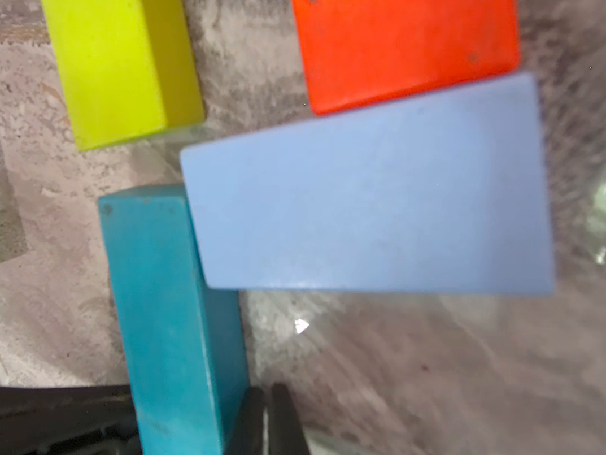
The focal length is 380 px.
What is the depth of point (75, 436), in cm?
9.8
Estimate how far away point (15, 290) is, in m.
0.152
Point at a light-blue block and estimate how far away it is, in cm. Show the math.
Position in the image: (395, 196)
Opposite edges: (194, 225), (545, 182)
Size in pixels = √((545 - 194)² + (225 - 182)²) = 354 px
Physical size ≈ 5.9 cm
Depth = focal length × physical size / size in pixels = 380 × 5.9 / 354 = 6.3 cm
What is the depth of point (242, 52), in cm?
8.3
